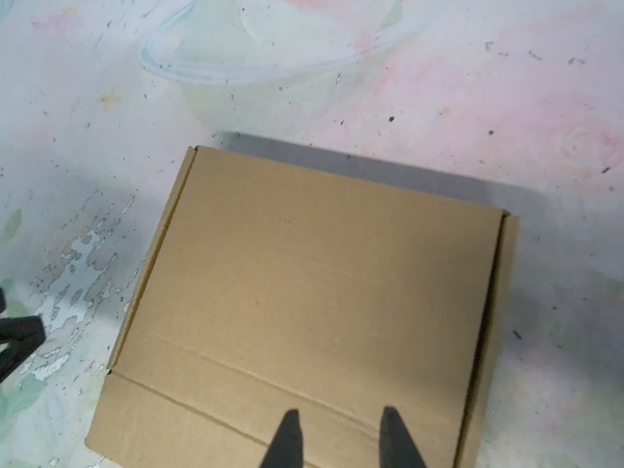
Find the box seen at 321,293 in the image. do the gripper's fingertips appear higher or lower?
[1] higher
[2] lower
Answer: 2
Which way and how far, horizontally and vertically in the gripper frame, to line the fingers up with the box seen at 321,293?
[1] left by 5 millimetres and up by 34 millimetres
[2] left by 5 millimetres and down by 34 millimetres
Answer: 2
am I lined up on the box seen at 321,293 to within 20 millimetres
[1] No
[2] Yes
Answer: 1
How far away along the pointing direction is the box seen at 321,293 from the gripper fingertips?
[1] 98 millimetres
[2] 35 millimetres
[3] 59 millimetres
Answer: 1
